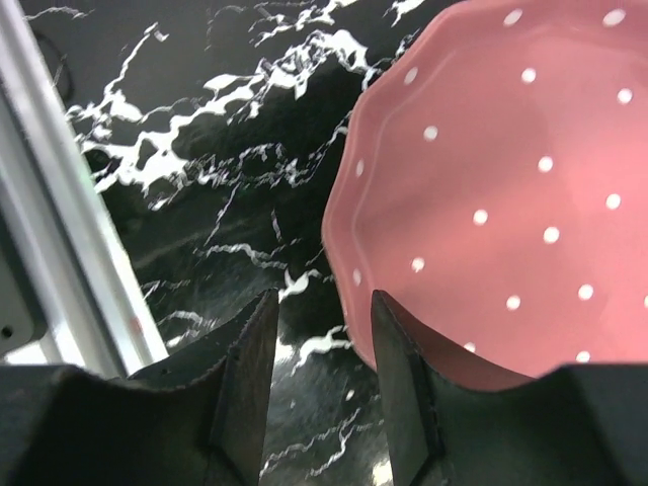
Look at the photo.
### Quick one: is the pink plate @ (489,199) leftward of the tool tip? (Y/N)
N.

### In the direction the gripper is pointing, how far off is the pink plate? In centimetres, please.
4.7 cm ahead.

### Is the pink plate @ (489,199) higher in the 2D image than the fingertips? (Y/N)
Y.

